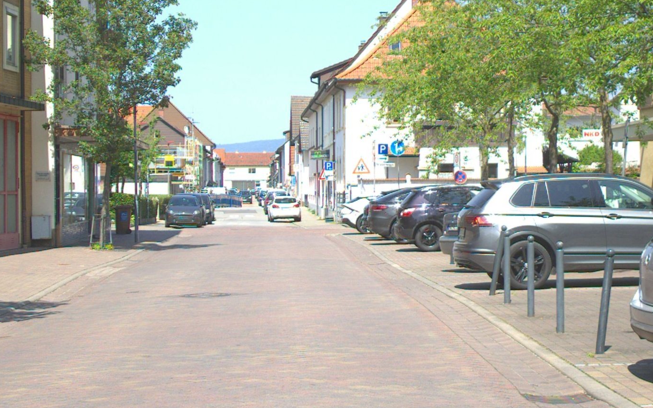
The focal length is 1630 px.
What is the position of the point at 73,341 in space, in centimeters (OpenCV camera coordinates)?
(-270, 145, 1741)

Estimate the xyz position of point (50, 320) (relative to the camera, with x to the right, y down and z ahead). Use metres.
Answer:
(-3.49, 1.47, 20.65)

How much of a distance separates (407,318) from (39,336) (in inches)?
170

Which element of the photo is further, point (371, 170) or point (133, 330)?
point (371, 170)

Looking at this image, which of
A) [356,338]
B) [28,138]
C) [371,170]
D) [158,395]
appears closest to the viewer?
[158,395]

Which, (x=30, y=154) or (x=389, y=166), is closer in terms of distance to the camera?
(x=30, y=154)

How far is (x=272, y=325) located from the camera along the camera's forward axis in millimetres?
18567

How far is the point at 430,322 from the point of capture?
18515mm

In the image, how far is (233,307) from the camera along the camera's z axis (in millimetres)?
21724

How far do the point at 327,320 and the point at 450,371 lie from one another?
520 cm

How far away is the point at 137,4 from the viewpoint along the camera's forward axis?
42305mm

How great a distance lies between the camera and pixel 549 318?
18.4 meters

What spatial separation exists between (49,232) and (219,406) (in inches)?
1311

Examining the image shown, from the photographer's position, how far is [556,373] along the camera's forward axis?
46.1 feet

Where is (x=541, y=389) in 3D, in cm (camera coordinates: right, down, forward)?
(173, 148, 1312)

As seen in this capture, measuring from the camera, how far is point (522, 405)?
474 inches

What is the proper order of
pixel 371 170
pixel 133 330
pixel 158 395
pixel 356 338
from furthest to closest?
pixel 371 170 > pixel 133 330 > pixel 356 338 > pixel 158 395

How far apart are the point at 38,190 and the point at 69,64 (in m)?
3.72

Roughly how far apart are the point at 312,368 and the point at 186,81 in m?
29.7

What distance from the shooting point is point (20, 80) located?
1636 inches

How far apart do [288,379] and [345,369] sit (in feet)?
3.31

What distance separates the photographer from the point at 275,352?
15.7 m

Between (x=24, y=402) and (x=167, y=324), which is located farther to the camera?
(x=167, y=324)
